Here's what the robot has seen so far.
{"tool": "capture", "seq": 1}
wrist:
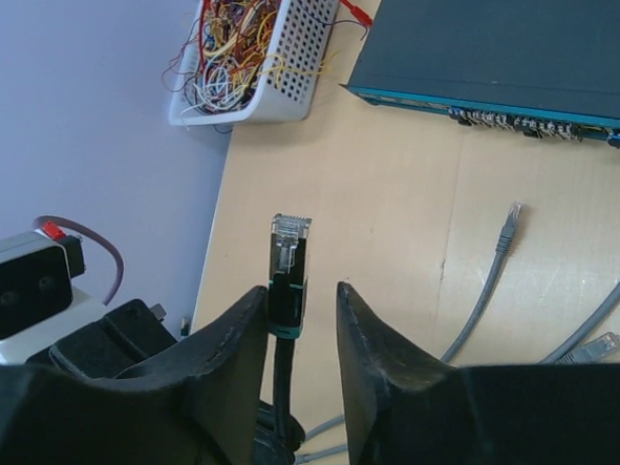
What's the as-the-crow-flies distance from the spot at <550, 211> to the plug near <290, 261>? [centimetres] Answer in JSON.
{"estimate_cm": 26.7}
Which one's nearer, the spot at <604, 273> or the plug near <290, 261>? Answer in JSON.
{"estimate": "plug near <290, 261>"}
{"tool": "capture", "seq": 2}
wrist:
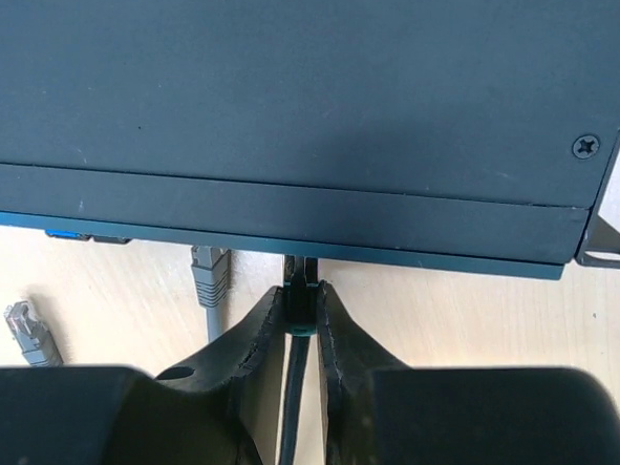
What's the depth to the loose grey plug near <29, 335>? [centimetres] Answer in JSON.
{"estimate_cm": 19.3}
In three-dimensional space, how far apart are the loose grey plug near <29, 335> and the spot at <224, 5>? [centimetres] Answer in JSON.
{"estimate_cm": 17.9}
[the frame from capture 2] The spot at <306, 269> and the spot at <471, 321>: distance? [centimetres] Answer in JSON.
{"estimate_cm": 7.2}
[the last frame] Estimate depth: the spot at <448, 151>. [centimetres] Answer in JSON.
{"estimate_cm": 9.9}
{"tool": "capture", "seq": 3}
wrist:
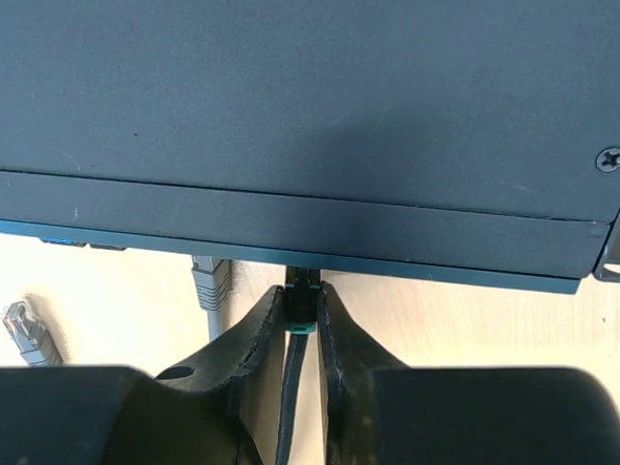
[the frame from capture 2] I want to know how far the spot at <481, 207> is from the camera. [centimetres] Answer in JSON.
{"estimate_cm": 10.2}
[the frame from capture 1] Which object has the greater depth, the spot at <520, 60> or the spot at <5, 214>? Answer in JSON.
{"estimate": "spot at <5, 214>"}
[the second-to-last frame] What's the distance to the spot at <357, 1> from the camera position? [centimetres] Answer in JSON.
{"estimate_cm": 9.0}
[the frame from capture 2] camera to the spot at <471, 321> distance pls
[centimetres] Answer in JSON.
{"estimate_cm": 16.6}
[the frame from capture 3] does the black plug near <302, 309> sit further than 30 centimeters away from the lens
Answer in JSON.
{"estimate": false}
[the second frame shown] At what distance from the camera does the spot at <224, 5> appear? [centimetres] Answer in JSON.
{"estimate_cm": 9.5}
